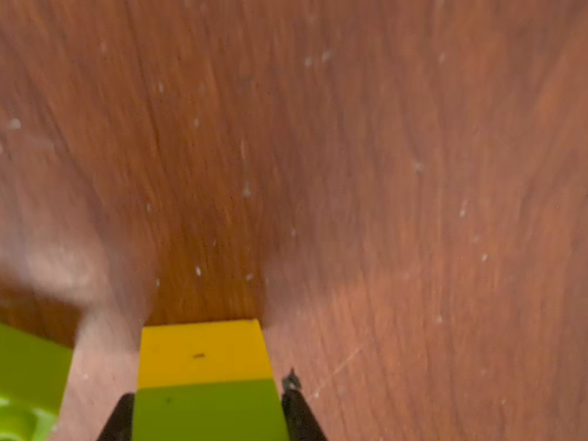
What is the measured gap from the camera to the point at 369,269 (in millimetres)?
112

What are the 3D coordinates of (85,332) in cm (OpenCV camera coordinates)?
(-5.4, 2.7, 9.4)

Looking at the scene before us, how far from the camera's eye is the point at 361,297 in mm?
115

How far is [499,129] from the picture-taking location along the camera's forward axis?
10.5 cm

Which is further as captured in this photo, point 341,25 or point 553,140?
point 553,140

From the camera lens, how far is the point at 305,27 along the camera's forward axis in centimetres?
8.0

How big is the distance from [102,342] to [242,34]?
0.08m

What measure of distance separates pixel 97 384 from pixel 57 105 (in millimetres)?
71

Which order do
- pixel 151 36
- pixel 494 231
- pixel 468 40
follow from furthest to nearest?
pixel 494 231 > pixel 468 40 > pixel 151 36

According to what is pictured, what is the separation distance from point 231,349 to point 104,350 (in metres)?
0.04

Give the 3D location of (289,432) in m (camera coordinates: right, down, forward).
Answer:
(-0.002, 0.041, 0.085)

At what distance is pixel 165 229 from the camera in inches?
3.50

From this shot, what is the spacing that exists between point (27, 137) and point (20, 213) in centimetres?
1.7

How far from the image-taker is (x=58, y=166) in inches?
2.98

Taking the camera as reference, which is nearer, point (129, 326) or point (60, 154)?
point (60, 154)

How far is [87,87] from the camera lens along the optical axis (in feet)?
0.23

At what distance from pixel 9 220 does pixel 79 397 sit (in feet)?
0.17

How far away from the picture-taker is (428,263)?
0.12 meters

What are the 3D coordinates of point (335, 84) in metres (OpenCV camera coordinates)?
(0.008, -0.028, 0.087)

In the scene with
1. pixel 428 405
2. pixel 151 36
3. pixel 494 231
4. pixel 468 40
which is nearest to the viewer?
pixel 151 36

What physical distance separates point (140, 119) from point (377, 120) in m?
0.05

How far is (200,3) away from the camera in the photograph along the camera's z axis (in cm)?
7.2

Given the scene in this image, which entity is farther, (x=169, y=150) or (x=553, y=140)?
(x=553, y=140)
